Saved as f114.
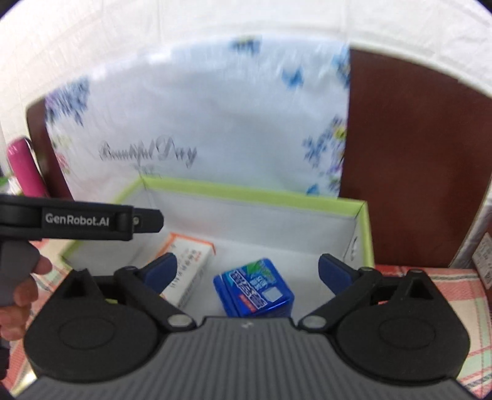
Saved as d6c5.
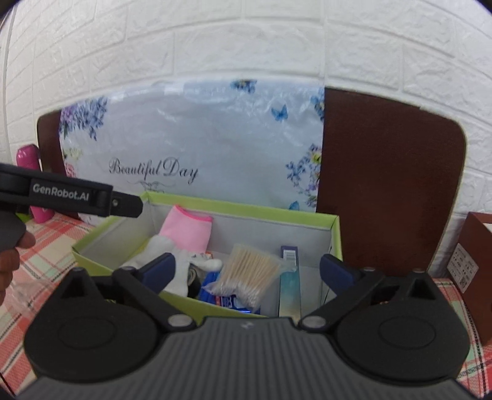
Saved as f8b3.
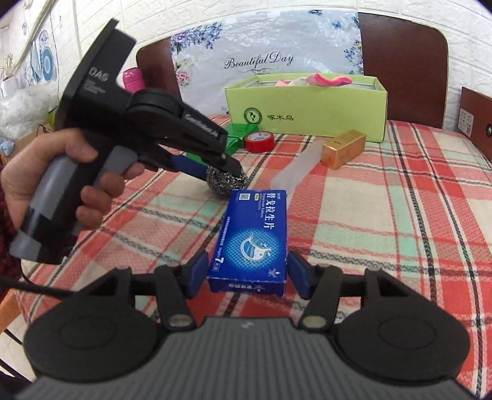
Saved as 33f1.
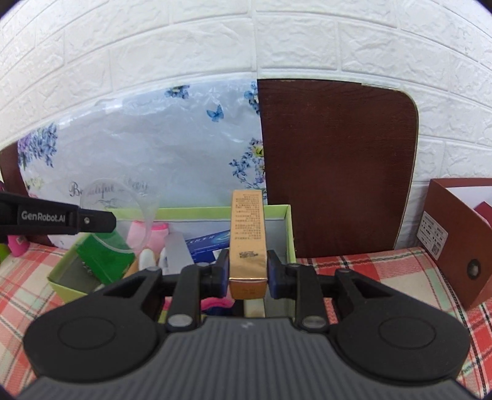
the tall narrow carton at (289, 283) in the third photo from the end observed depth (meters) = 0.235
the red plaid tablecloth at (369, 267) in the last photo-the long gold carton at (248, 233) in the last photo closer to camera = long gold carton
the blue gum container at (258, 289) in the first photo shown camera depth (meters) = 0.178
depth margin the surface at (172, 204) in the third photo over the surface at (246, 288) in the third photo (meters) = 0.143
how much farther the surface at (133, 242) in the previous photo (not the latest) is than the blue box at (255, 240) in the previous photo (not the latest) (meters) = 0.076
